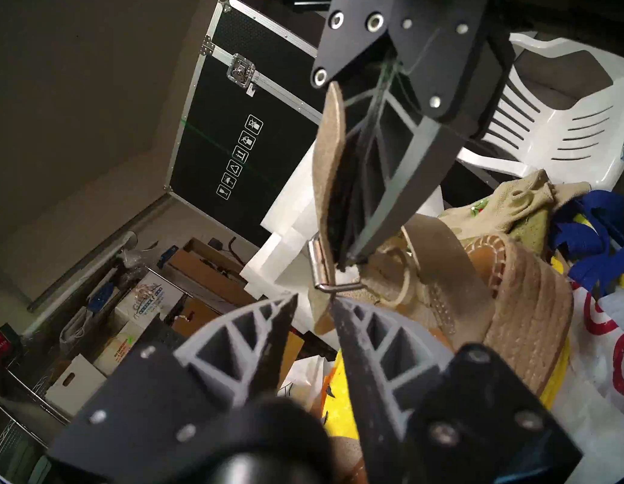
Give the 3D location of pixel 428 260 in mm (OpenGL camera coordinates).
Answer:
(54, -9, -134)

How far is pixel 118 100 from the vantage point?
100.63 inches

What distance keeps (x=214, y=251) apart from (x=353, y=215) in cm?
324.9

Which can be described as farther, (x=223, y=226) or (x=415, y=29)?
(x=223, y=226)

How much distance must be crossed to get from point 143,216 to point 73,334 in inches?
57.16

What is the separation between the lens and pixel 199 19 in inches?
107.88

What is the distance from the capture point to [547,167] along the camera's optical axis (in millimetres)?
873

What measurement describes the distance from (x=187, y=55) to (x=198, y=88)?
2.42m

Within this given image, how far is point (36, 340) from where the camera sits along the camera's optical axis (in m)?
1.60

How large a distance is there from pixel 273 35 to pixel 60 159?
99.22 inches

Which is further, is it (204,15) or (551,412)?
(204,15)

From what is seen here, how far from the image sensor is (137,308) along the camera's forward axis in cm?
204.4

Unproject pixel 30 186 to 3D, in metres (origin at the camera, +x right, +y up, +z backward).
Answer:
(-2.425, 0.441, -2.112)

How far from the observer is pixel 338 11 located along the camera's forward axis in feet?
0.27

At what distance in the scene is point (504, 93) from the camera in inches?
38.17

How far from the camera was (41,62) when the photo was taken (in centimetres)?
157.5

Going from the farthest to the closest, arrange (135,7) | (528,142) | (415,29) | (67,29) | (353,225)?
(135,7) > (67,29) > (528,142) > (353,225) > (415,29)

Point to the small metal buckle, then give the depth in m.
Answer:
(322, 269), 0.116 m
